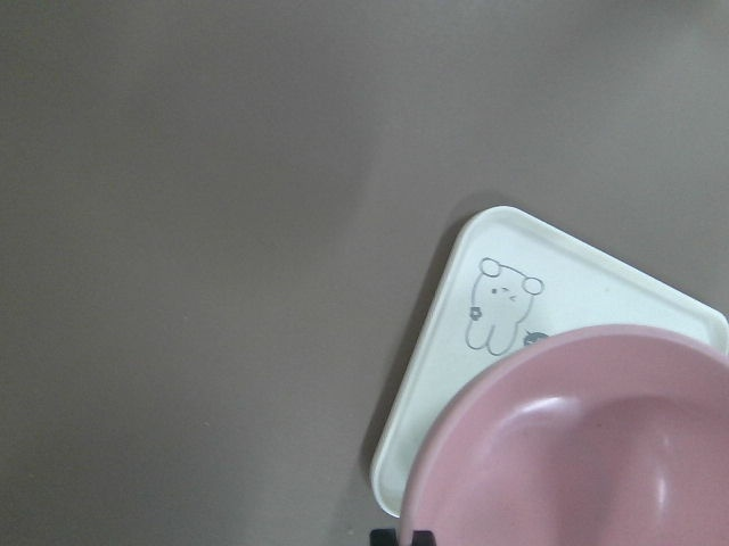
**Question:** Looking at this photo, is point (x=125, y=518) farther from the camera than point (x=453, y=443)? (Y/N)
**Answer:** Y.

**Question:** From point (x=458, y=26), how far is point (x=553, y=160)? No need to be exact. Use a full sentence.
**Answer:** distance from point (x=458, y=26) to point (x=553, y=160) is roughly 115 millimetres

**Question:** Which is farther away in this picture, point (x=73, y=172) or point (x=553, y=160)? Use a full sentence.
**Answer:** Depth comparison of point (x=73, y=172) and point (x=553, y=160): the farther is point (x=553, y=160).

